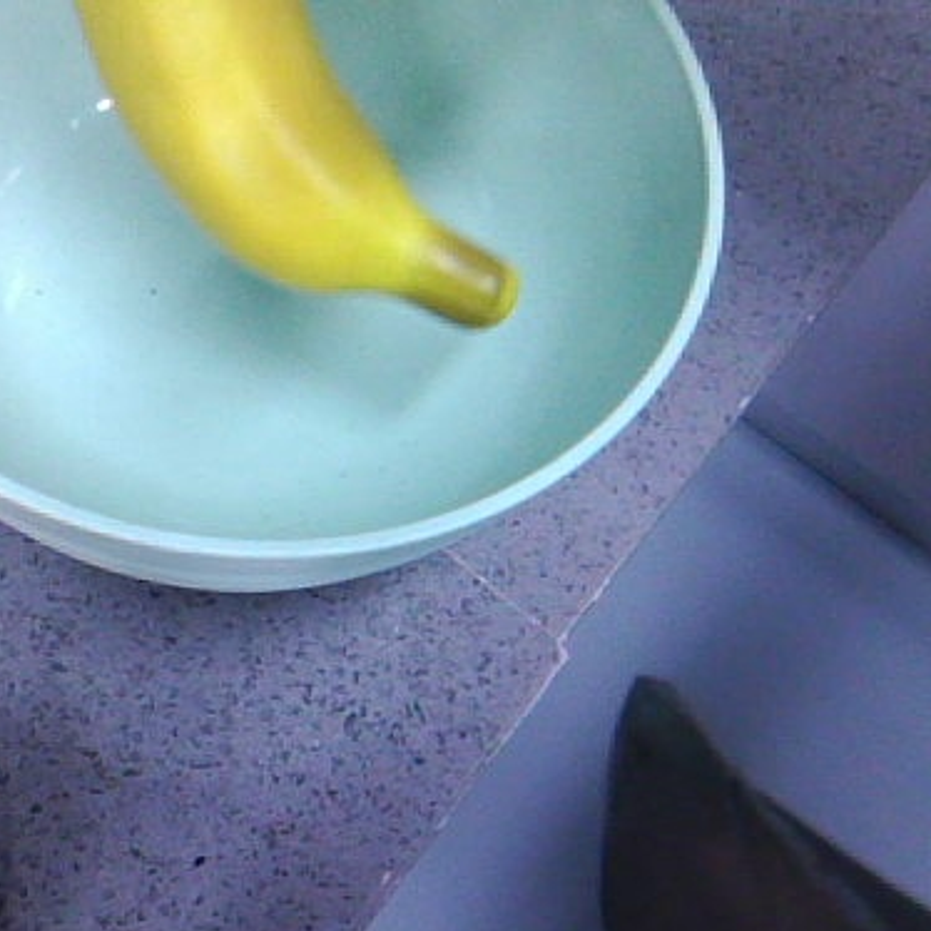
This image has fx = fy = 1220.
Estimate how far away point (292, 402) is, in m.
0.31
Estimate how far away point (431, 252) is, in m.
0.25
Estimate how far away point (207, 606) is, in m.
0.30
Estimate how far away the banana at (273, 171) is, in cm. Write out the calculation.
True size ≈ 3.9 cm
Opposite edges: (203, 226), (357, 107)
Apparent size = √((357 − 203)² + (226 − 107)²) = 195 px
Distance = focal length × true size / apparent size = 1220 × 3.9 / 195 = 24.4 cm
